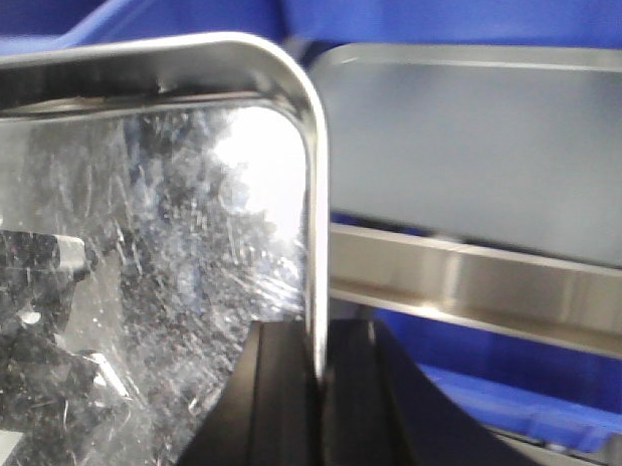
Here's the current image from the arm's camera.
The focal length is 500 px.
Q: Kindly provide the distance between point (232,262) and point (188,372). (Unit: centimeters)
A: 3.1 cm
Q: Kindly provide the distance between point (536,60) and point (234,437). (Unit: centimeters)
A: 43.5 cm
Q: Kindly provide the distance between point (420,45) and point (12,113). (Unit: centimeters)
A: 38.3 cm
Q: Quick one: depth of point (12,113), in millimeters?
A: 147 mm
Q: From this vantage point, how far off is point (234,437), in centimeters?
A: 7.4 cm
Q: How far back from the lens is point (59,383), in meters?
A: 0.139 m
